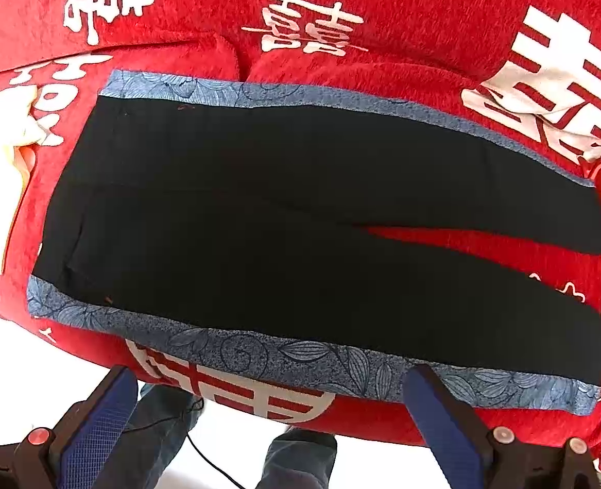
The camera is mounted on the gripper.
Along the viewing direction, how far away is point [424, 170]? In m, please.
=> Looks like 0.346 m.
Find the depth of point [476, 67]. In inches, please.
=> That's 14.4 in.
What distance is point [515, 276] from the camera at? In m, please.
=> Looks like 0.314 m.
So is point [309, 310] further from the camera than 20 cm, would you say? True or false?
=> True.
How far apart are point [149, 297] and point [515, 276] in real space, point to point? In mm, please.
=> They're about 412 mm apart.
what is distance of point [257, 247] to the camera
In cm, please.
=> Point [257, 247] sits about 30.4 cm away.
